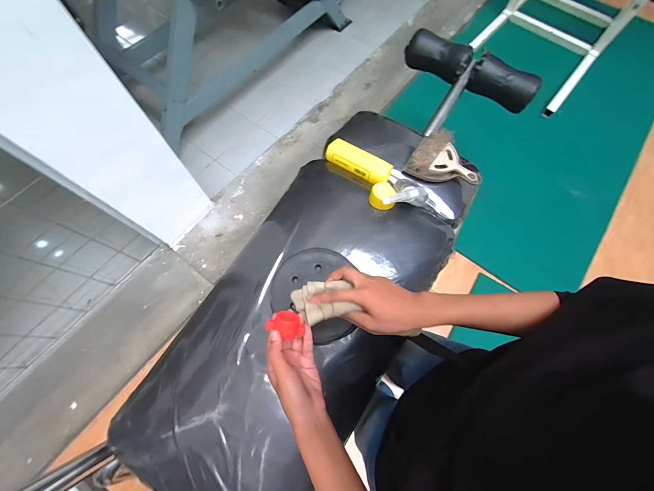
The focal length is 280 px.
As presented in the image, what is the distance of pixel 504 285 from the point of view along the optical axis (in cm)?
129.4

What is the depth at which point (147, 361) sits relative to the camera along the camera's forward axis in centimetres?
117.4

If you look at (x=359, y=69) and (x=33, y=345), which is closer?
(x=33, y=345)

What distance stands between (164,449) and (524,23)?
284.8cm

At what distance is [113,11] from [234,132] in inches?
33.49

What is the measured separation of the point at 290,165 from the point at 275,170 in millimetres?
93

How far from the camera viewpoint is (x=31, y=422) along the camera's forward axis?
1114 mm

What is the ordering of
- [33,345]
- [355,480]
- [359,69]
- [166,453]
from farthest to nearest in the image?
[359,69] > [33,345] > [166,453] > [355,480]

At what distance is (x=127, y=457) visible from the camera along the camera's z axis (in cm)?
59.3

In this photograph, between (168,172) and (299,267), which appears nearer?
(299,267)

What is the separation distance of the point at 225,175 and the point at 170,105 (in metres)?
0.460

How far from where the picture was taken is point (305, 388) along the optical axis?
1.151 ft

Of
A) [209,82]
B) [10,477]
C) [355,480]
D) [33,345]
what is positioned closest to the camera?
[355,480]

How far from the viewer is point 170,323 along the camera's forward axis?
1246mm

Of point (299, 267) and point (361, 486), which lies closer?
point (361, 486)

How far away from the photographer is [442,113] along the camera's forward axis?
3.333 ft

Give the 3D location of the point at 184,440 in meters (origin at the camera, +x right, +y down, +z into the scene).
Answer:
(-0.291, 0.397, 0.569)

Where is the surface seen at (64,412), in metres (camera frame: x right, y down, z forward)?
(-1.044, 0.663, 1.111)

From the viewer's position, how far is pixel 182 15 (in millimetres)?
1317

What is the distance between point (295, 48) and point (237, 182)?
1.445 metres

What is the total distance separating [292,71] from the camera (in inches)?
84.18

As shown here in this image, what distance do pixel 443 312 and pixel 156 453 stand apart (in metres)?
0.642

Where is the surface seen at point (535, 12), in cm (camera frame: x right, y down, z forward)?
(146.8, -164.7, 197.3)
